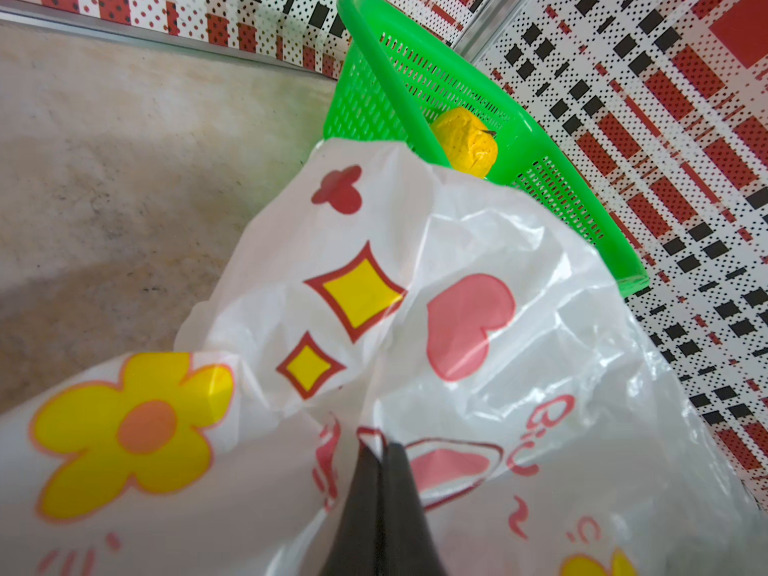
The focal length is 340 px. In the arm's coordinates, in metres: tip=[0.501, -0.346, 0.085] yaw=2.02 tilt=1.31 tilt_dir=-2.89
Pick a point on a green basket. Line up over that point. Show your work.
Green basket: pixel (396, 102)
Where the gripper would land: (379, 462)
Offset right in the picture ≈ -0.008 m (measured parallel to the ground, though from here the point appears right of the landing spot)
Offset up in the picture ≈ 0.163 m
Picture right, in the arm's axes = (cos(yaw), sin(yaw)) = (cos(2.02), sin(2.02)) = (-0.434, 0.901)
Picture up, in the arm's axes = (-sin(yaw), cos(yaw)) = (-0.901, -0.434)
Move = offset right × picture right + offset up × picture up = -0.008 × (-0.434, 0.901) + 0.163 × (-0.901, -0.434) = (-0.143, -0.078) m
New position = tip + move = (0.501, -0.346) + (-0.143, -0.078) = (0.358, -0.424) m
Length of the move = √((-0.143)² + (-0.078)²) = 0.163 m
Already lined up (within 0.02 m)? 0.163 ≥ 0.02, so no
